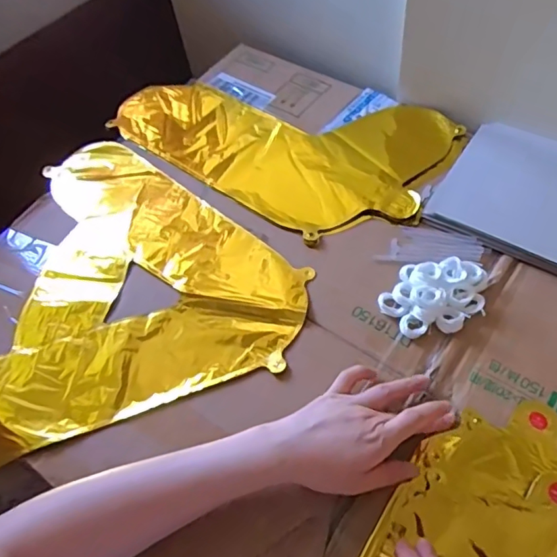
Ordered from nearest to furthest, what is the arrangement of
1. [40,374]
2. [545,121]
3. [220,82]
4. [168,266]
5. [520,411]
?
[520,411], [40,374], [168,266], [545,121], [220,82]

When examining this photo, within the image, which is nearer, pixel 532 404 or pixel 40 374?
pixel 532 404

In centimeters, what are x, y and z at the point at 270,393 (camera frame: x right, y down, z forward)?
(-0.7, 10.4, 47.6)

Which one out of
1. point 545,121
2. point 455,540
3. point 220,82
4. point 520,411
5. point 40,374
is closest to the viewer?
point 455,540

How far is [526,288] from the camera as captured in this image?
1.668 ft

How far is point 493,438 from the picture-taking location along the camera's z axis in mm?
426

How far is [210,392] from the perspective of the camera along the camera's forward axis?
19.04 inches

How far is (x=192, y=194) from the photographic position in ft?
2.020

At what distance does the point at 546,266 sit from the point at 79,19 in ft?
3.272

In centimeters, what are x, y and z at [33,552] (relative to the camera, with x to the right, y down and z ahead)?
(-15.9, 17.8, 34.5)

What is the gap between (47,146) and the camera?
1136 mm

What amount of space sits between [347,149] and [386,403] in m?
0.328

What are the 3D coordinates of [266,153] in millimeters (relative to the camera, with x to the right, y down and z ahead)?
(-15, -151, 645)

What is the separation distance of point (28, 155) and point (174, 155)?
594mm

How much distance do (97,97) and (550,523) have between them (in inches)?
45.00

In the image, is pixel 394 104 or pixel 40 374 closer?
pixel 40 374

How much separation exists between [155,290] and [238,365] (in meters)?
0.126

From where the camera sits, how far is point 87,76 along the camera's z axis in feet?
3.709

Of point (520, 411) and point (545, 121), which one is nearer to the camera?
point (520, 411)

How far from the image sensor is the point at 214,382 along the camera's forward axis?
48.6 cm

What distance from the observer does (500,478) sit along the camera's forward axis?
411mm

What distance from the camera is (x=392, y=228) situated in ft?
1.851

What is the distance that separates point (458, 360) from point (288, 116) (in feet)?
1.262
